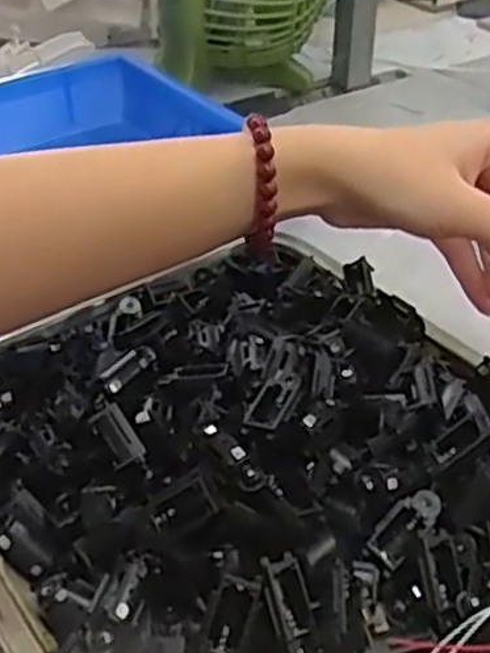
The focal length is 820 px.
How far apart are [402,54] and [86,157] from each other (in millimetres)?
643

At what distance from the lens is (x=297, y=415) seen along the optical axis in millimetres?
347

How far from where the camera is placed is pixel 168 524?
1.103 feet

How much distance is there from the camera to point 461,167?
0.349 m

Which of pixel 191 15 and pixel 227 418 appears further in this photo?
pixel 191 15

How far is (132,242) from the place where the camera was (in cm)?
34.6

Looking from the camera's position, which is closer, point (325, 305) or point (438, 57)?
point (325, 305)

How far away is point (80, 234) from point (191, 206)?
47 mm

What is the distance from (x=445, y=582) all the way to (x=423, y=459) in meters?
0.053

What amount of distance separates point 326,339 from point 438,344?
3.39 inches

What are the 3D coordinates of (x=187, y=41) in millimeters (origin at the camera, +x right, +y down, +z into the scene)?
(-51, -249, 689)

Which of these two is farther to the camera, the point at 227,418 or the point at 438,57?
the point at 438,57

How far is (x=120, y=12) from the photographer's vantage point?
823 millimetres

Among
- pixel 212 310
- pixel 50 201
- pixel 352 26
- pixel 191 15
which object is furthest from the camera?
pixel 352 26

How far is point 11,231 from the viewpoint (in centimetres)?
32.3

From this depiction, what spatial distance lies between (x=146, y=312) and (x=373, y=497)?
0.172 m

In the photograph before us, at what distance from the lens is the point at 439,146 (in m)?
0.347

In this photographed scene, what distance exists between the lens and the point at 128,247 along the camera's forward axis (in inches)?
13.63

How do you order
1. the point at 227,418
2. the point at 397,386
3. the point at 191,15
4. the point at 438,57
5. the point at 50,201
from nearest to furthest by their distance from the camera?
the point at 50,201, the point at 227,418, the point at 397,386, the point at 191,15, the point at 438,57

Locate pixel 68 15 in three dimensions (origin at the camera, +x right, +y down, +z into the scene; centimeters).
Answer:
(-18.3, -32.2, 81.9)

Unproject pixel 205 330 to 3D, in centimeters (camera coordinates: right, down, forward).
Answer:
(-2.0, 0.1, 43.3)

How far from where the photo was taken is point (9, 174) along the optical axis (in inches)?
12.75

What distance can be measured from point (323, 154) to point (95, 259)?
0.106 meters
